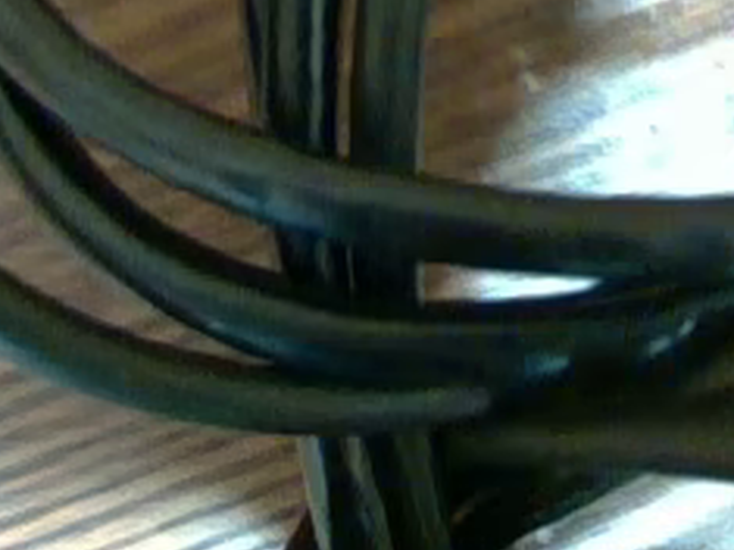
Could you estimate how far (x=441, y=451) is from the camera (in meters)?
0.080

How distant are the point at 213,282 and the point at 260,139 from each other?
0.045 feet

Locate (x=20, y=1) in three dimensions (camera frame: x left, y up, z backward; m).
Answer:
(0.022, 0.018, -0.065)

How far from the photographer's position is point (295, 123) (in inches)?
2.87

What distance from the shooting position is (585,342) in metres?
0.072

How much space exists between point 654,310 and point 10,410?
0.191 feet

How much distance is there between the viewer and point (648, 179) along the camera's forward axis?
3.37 inches

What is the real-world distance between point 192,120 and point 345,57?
0.013 m

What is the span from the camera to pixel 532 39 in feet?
0.262

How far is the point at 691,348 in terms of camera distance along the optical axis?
0.070m

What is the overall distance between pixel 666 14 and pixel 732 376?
0.098 ft

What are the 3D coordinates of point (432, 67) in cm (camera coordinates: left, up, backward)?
(-0.5, 1.7, -8.1)

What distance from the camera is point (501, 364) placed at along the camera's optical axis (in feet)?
0.239

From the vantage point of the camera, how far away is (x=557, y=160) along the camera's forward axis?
3.33 inches

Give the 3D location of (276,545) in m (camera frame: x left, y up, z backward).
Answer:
(0.009, -0.026, -0.102)

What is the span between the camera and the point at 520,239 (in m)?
0.065
